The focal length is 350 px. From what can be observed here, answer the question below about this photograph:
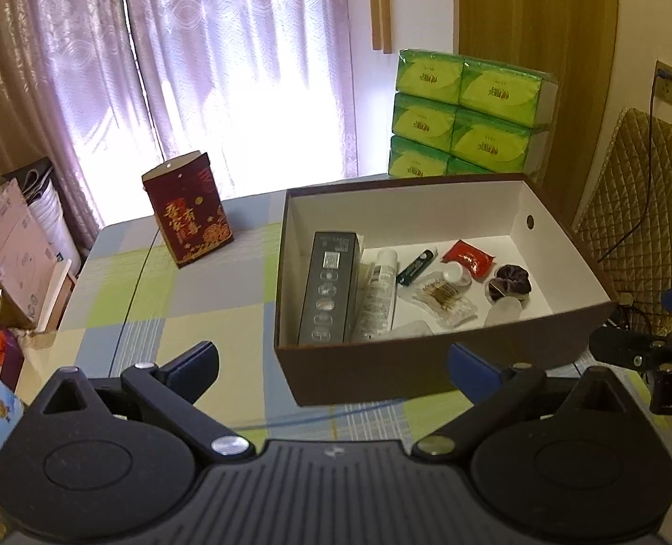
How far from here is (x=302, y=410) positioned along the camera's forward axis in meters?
0.358

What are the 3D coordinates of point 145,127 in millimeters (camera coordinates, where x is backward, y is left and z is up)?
(-1203, 783, 590)

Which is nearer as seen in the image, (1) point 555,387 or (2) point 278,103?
(1) point 555,387

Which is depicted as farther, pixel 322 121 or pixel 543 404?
pixel 322 121

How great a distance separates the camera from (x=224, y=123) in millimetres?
1304

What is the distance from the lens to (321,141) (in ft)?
4.727

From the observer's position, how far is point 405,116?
1.890 ft

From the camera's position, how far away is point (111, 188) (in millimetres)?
1328

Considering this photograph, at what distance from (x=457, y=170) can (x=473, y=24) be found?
297mm

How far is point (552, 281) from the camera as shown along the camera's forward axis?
1.318ft

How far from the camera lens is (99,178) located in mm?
1282

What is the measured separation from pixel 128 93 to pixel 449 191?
1.313 m

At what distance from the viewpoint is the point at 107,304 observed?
479 millimetres

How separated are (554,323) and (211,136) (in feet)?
4.623

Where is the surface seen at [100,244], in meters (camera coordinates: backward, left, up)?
(-0.593, 0.474, 0.052)

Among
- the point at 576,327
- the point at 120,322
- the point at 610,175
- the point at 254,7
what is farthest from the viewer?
the point at 254,7

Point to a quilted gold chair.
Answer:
(648, 224)

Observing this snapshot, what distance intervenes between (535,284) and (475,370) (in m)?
0.411

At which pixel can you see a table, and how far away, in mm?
(203, 297), 482 mm
